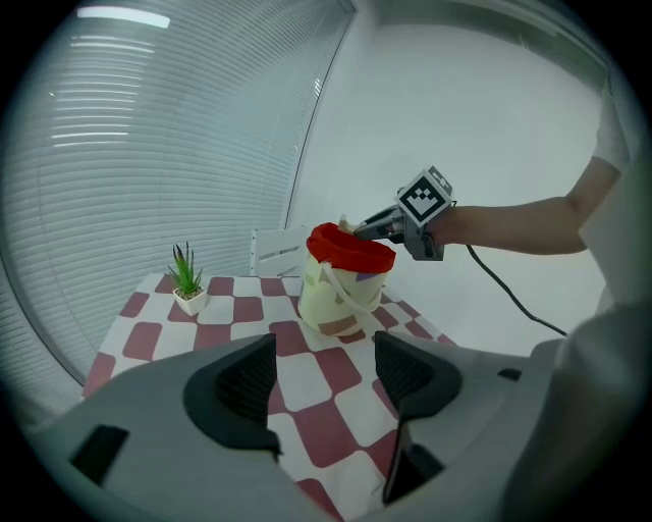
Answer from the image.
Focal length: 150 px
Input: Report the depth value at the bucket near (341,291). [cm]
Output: 26.5 cm
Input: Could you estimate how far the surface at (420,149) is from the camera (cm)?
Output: 61.2 cm
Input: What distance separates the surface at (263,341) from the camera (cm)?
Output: 8.0 cm
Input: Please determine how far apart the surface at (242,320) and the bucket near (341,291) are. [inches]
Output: 8.4 in
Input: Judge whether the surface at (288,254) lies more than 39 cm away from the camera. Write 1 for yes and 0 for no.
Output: 1
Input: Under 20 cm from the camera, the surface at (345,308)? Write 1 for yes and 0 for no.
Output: 0
